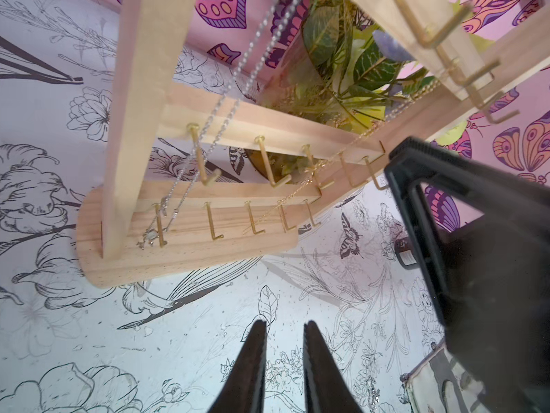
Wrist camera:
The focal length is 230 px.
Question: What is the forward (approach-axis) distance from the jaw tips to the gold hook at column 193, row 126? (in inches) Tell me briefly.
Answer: About 2.1 inches along the axis.

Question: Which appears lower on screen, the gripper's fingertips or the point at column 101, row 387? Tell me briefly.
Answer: In the 2D image, the point at column 101, row 387 appears lower than the gripper's fingertips.

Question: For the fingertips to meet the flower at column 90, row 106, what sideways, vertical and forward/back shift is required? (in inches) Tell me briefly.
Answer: 8.4 inches to the left, 2.4 inches up and 8.2 inches forward in the hand's frame.

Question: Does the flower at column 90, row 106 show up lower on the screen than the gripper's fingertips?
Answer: No.

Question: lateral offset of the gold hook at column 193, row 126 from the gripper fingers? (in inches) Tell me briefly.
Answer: Around 1.8 inches to the left.

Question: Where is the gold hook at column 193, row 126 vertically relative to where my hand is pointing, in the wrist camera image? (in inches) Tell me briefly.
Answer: You need 2.7 inches up.

